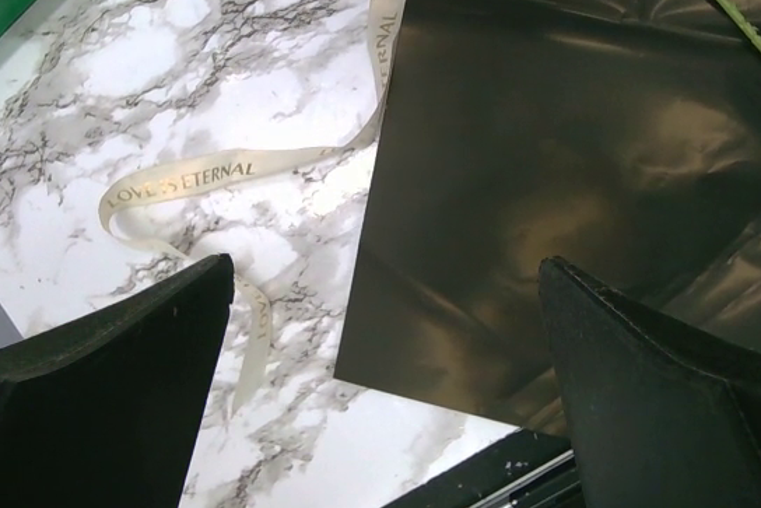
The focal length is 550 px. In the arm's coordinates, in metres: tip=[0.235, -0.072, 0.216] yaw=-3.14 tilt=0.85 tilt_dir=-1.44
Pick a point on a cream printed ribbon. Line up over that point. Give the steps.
Cream printed ribbon: at (183, 178)
Spot straight below the gripper: (443, 216)
Offset right in the picture ≈ -0.177 m
Offset up in the picture ≈ 0.025 m
Picture right, in the arm's axes = (cos(yaw), sin(yaw)) = (cos(-3.14), sin(-3.14)) = (-1.000, -0.002)
Picture up, in the arm's axes = (-sin(yaw), cos(yaw)) = (0.002, -1.000)
Move = offset right × picture right + offset up × picture up = -0.177 × (-1.000, -0.002) + 0.025 × (0.002, -1.000) = (0.177, -0.025) m
Goal = tip + move = (0.235, -0.072) + (0.177, -0.025) = (0.412, -0.097) m
Length of the move = √(0.177² + (-0.025)²) = 0.179 m
Lined up to begin with (within 0.02 m)? 0.179 ≥ 0.02, so no
